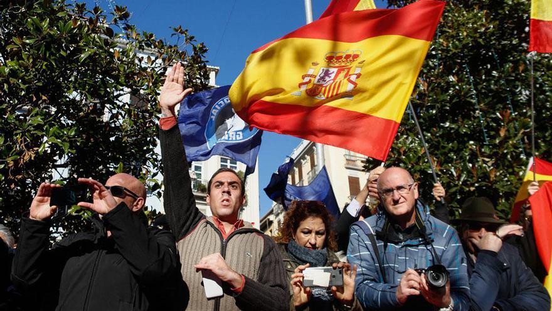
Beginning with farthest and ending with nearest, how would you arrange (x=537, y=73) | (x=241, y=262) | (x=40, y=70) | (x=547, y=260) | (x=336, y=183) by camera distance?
(x=336, y=183), (x=537, y=73), (x=40, y=70), (x=547, y=260), (x=241, y=262)

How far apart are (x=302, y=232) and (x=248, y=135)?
2667 mm

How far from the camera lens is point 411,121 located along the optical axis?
7.18m

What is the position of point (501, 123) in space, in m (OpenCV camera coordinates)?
(3.42, -0.49, 6.90)

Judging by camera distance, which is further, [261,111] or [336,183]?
[336,183]

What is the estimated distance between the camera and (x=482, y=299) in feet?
10.3

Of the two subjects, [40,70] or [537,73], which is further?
[537,73]

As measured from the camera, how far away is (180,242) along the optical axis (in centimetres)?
303

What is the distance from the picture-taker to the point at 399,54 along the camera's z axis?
4.34m

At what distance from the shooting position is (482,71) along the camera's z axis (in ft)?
24.6

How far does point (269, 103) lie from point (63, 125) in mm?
2709

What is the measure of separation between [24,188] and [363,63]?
4244 millimetres

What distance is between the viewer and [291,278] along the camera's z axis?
122 inches

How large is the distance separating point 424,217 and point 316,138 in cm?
148

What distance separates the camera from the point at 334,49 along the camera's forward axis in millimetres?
4676

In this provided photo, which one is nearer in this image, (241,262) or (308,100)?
(241,262)

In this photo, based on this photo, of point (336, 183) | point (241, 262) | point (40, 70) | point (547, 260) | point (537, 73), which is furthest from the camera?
point (336, 183)

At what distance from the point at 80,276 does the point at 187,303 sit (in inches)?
25.4

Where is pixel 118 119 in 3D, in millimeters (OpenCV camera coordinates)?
(-2236, -507, 6441)

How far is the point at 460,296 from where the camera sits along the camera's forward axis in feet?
9.32

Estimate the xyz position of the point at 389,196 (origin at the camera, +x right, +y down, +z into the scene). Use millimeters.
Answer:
(821, 300, 3295)

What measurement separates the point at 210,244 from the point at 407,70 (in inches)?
100

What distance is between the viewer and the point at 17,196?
5.56 m
